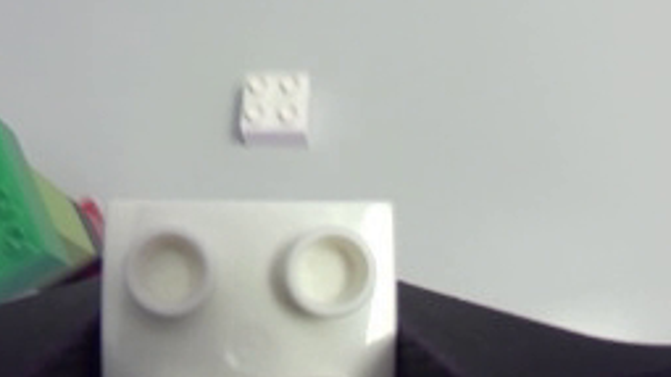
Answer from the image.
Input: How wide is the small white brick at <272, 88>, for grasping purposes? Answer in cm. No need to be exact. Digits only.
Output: 3
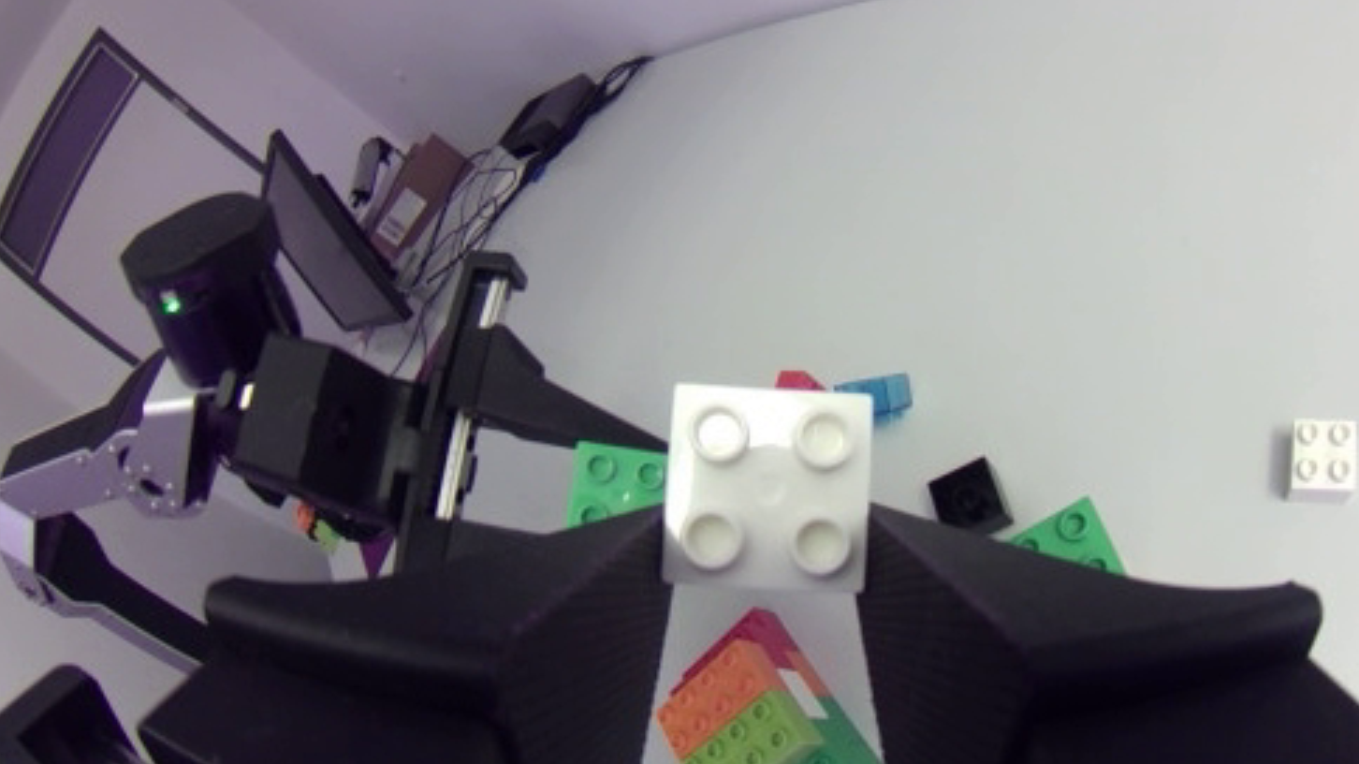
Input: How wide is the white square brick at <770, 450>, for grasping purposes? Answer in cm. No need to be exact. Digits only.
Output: 3
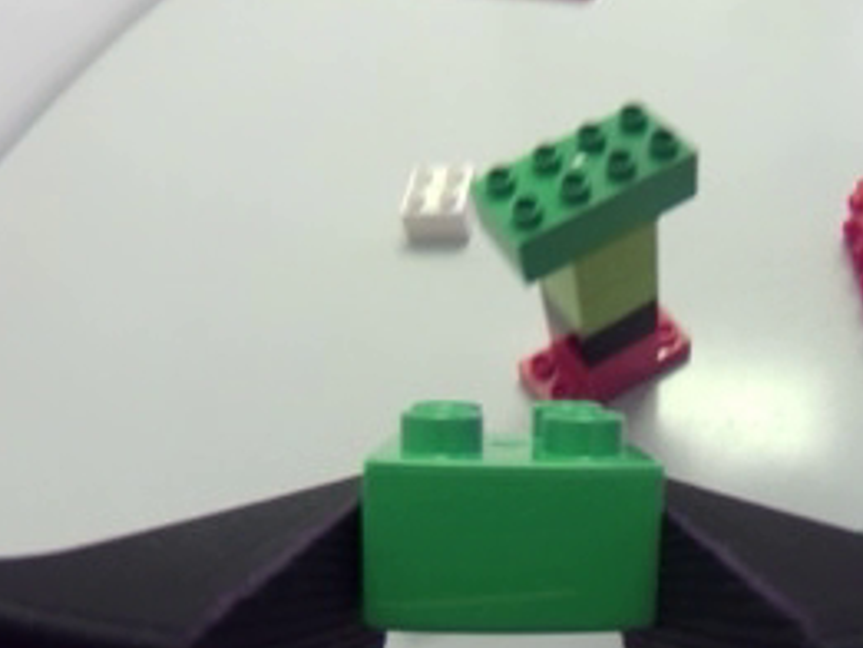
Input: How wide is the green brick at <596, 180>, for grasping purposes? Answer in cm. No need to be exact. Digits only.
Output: 3
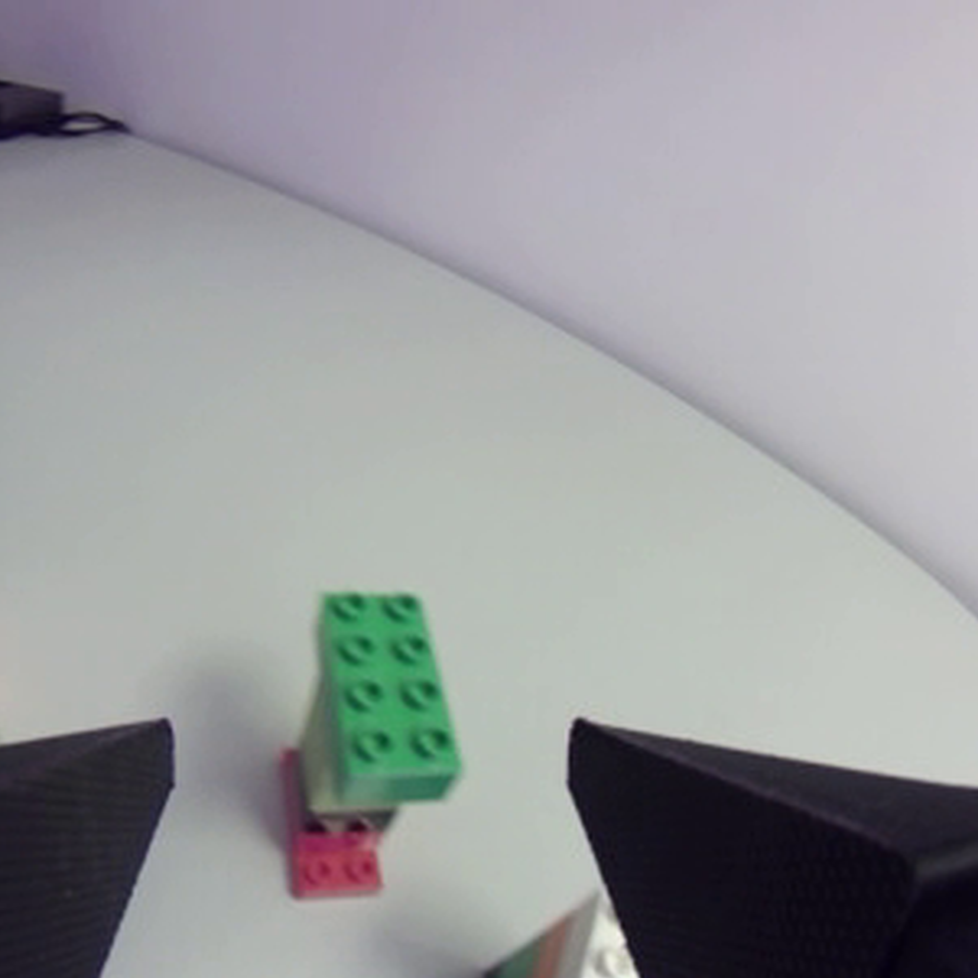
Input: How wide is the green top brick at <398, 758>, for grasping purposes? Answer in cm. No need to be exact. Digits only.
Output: 3
